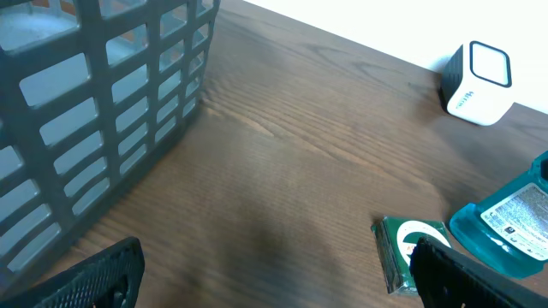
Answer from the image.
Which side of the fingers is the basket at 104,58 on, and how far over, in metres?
0.074 m left
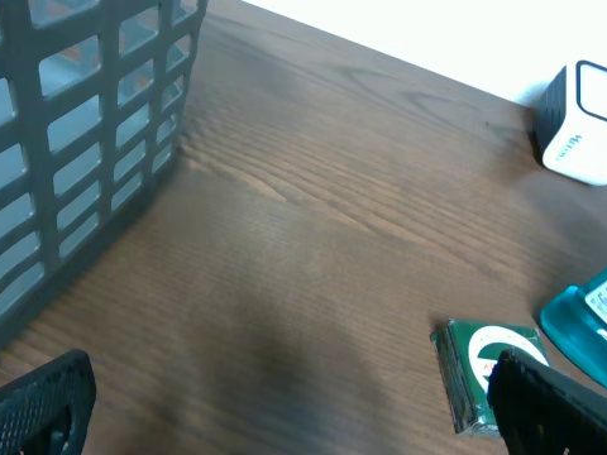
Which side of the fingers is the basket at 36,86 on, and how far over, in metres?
0.073 m left
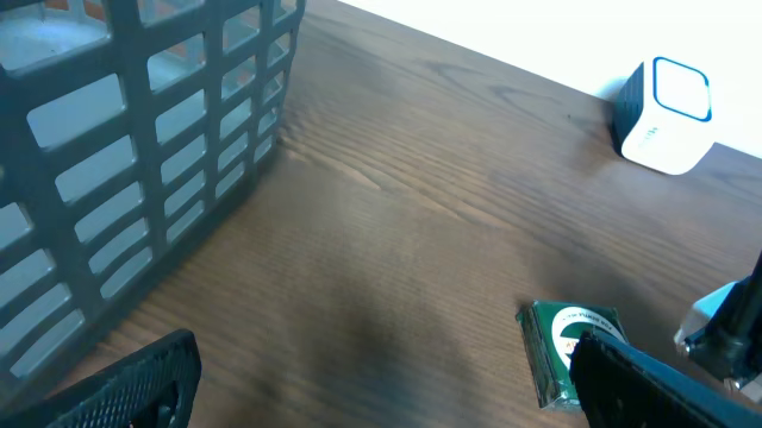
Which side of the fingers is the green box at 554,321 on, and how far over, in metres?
0.109 m right
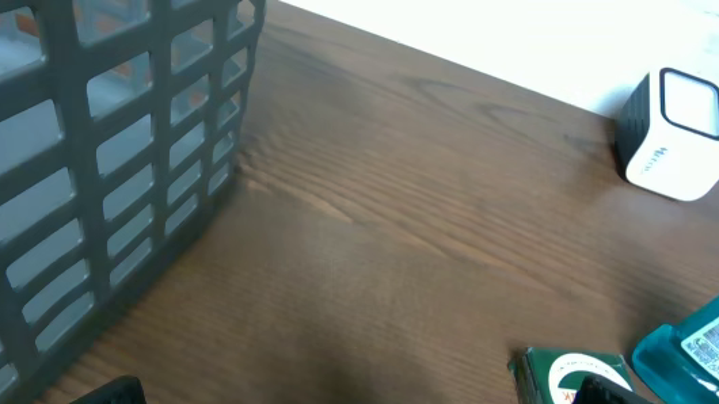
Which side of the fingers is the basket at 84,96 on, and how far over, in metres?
0.074 m left
